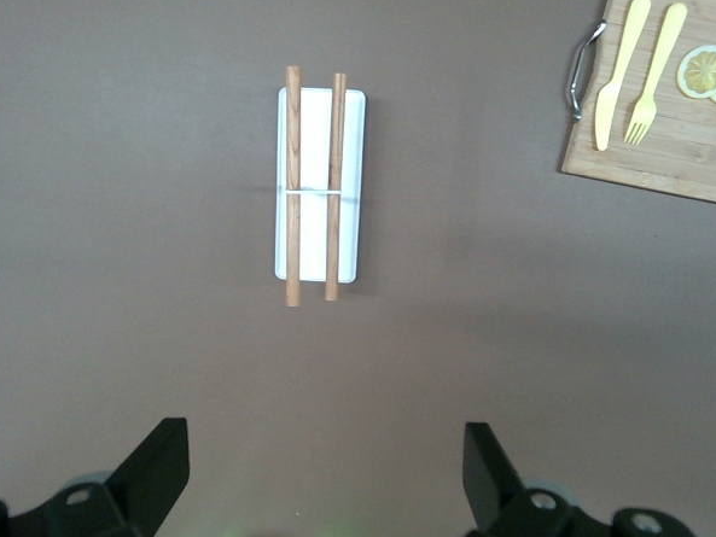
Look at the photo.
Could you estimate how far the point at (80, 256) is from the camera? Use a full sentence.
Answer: Relative to the camera, the point at (80, 256) sits at a depth of 24.4 inches.
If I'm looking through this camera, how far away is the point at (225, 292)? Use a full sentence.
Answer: From the lens, the point at (225, 292) is about 24.8 inches away.
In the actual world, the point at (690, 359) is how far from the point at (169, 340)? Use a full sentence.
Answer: As the crow flies, the point at (690, 359) to the point at (169, 340) is 28.3 inches.
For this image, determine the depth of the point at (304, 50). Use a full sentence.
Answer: The point at (304, 50) appears at a camera distance of 22.5 inches.
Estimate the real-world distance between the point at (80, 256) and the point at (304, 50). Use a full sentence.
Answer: The vector from the point at (80, 256) to the point at (304, 50) has a length of 15.7 inches.
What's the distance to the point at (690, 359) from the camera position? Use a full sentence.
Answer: The camera depth at the point at (690, 359) is 25.3 inches.
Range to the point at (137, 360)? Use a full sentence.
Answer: From the lens, the point at (137, 360) is about 25.5 inches away.
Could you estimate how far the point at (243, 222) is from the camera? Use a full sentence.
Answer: The distance from the camera to the point at (243, 222) comes out to 24.1 inches.
